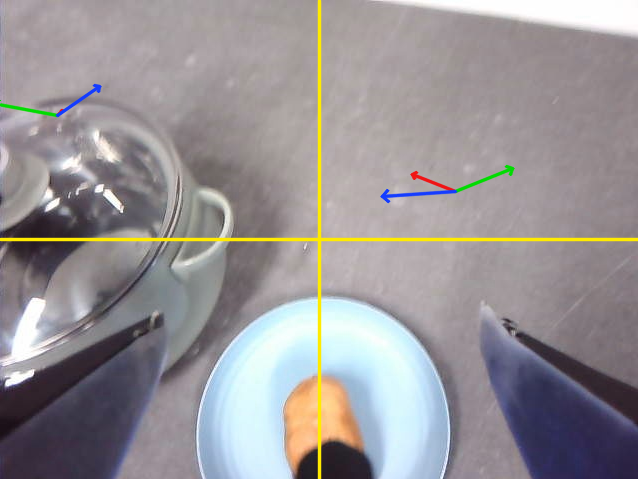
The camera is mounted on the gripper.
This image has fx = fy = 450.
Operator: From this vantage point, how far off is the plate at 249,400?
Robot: About 389 mm
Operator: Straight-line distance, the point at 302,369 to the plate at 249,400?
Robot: About 52 mm
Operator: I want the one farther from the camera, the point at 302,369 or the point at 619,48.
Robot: The point at 619,48
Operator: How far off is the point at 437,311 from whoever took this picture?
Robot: About 418 mm
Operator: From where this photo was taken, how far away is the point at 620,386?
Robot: About 91 mm
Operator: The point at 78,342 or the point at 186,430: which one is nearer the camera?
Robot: The point at 78,342
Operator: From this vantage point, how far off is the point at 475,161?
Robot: About 501 mm
